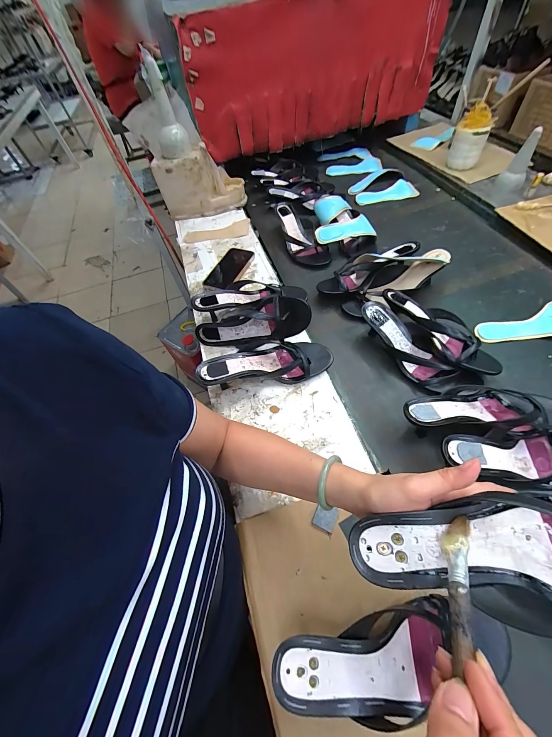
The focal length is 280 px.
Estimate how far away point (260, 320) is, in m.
0.549
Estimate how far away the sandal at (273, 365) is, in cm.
54.6
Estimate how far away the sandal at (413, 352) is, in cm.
54.5
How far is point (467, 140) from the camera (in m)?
0.853
